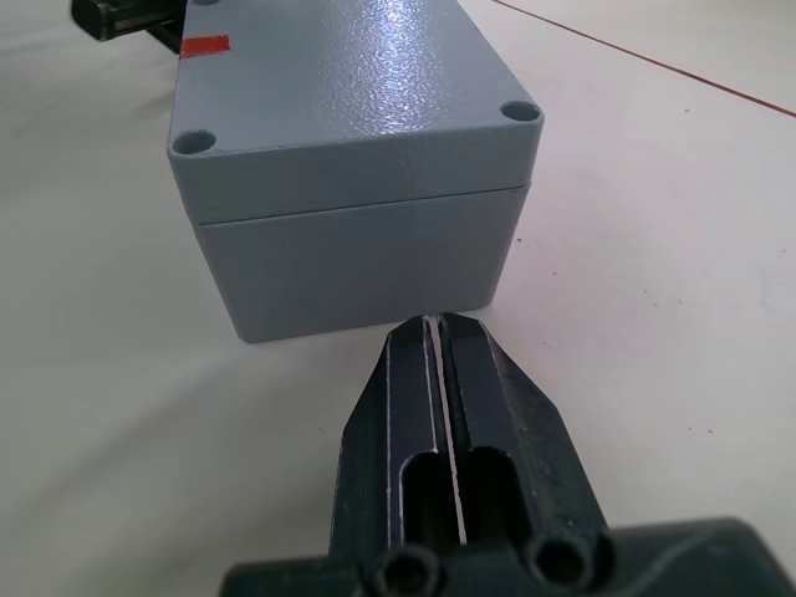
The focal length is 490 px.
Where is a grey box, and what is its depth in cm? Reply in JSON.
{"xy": [352, 148], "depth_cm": 8.3}
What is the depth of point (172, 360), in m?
0.113
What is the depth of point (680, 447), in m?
0.105
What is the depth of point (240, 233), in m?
0.089
